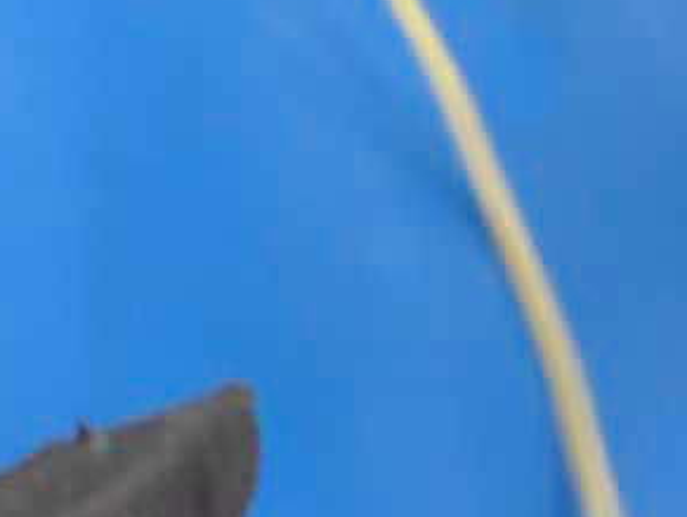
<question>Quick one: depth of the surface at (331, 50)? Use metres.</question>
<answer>0.249 metres</answer>
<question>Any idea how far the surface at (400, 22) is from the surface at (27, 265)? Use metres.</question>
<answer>0.072 metres</answer>
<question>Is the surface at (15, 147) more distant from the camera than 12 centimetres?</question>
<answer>yep</answer>
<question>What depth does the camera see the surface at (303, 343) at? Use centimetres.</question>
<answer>24.1 centimetres</answer>
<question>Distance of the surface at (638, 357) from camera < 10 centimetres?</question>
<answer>nope</answer>
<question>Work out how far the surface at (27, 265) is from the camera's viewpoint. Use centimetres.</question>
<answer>23.8 centimetres</answer>
